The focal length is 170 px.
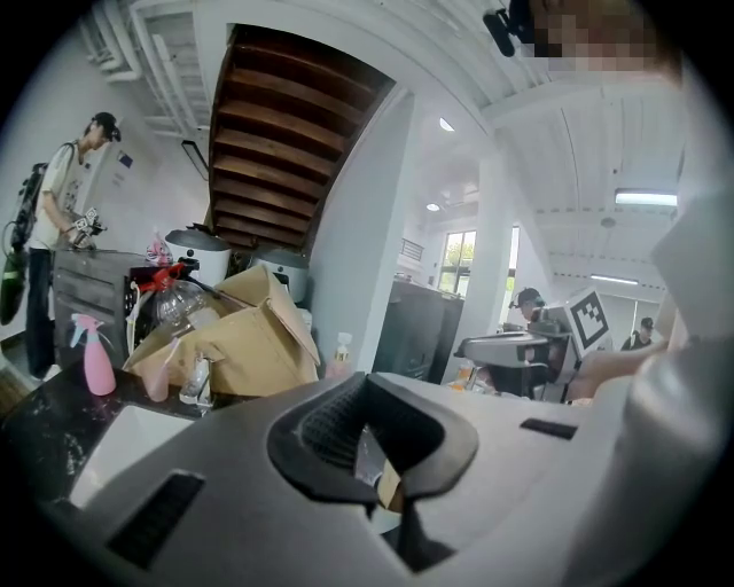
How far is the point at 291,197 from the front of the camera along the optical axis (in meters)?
1.79

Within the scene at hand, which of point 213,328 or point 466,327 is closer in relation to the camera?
point 213,328

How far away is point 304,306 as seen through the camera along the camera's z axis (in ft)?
5.16

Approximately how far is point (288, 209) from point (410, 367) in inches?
81.02

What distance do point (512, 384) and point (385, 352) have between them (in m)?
0.91

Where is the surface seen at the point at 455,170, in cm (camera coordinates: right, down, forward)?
(99.6, -135.5, 158.4)

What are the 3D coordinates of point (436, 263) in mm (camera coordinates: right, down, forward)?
(913, -366, 2172)

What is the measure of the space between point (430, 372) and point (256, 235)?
259.7cm

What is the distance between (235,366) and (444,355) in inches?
56.03

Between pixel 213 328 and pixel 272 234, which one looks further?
pixel 272 234

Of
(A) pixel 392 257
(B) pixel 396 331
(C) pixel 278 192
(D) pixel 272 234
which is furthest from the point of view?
(D) pixel 272 234

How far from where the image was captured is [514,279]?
3.90 m

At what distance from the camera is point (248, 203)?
5.728 feet

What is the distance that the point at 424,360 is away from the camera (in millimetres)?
1178

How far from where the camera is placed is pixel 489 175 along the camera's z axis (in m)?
1.22

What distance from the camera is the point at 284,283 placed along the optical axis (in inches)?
53.27

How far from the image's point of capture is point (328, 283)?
5.121 feet

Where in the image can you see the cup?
(389, 487)
